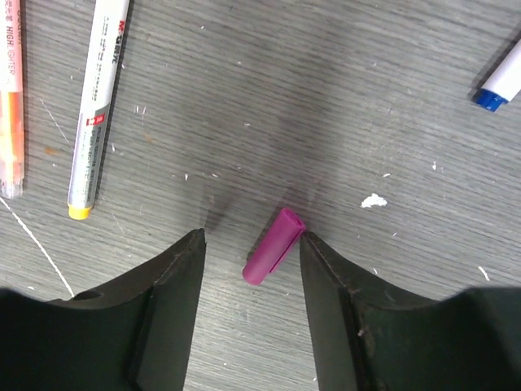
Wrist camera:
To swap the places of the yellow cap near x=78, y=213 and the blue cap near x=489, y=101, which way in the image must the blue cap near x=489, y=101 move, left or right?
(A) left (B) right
(A)
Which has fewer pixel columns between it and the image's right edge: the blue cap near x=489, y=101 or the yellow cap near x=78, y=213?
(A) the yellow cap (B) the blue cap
(B)
